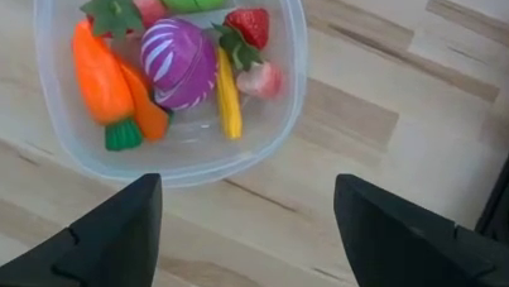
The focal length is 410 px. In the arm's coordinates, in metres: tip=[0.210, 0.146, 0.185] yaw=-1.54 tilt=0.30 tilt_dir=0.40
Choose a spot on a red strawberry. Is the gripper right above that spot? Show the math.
Red strawberry: at (249, 20)
Spot straight below the gripper: (265, 128)
Offset right in the image ≈ -0.011 m
Offset up in the image ≈ 0.073 m
Image right, in the arm's axes = (cos(yaw), sin(yaw)) = (cos(-1.54), sin(-1.54)) = (0.031, -1.000)
Image up, in the arm's axes = (-sin(yaw), cos(yaw)) = (1.000, 0.031)
Move = offset right × image right + offset up × image up = -0.011 × (0.031, -1.000) + 0.073 × (1.000, 0.031) = (0.073, 0.013) m
Goal = tip + move = (0.210, 0.146) + (0.073, 0.013) = (0.283, 0.159) m
Length of the move = √(0.073² + 0.013²) = 0.074 m
Lined up (within 0.02 m)? 0.074 ≥ 0.02, so no
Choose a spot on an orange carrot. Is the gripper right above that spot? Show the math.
Orange carrot: at (100, 77)
Spot straight below the gripper: (265, 128)
Offset right in the image ≈ -0.106 m
Offset up in the image ≈ 0.036 m
Image right, in the arm's axes = (cos(yaw), sin(yaw)) = (cos(-1.54), sin(-1.54)) = (0.031, -1.000)
Image up, in the arm's axes = (-sin(yaw), cos(yaw)) = (1.000, 0.031)
Move = offset right × image right + offset up × image up = -0.106 × (0.031, -1.000) + 0.036 × (1.000, 0.031) = (0.033, 0.107) m
Goal = tip + move = (0.210, 0.146) + (0.033, 0.107) = (0.243, 0.253) m
Length of the move = √(0.033² + 0.107²) = 0.112 m
Lined up (within 0.02 m)? 0.112 ≥ 0.02, so no
